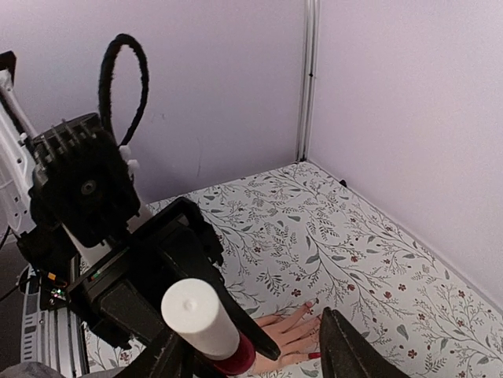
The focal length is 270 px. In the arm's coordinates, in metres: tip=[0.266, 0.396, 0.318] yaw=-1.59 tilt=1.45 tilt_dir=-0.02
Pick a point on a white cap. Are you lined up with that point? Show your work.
White cap: at (192, 310)
Where the gripper would land if it went straight down: (255, 341)
Error right in the picture ≈ -0.016 m
Error up in the picture ≈ -0.016 m (measured in the arm's xy plane; from this camera angle, the point appears above the landing spot)
Picture right, in the arm's axes = (cos(yaw), sin(yaw)) = (cos(-1.59), sin(-1.59)) = (-0.019, -1.000)
Picture up, in the arm's axes = (-sin(yaw), cos(yaw)) = (1.000, -0.019)
Move = error right × picture right + error up × picture up = -0.016 × (-0.019, -1.000) + (-0.016) × (1.000, -0.019) = (-0.016, 0.016) m
Goal = tip + move = (0.266, 0.396) + (-0.016, 0.016) = (0.250, 0.412) m
Length of the move = √((-0.016)² + 0.016²) = 0.023 m
Lined up (within 0.02 m)? 0.023 ≥ 0.02, so no
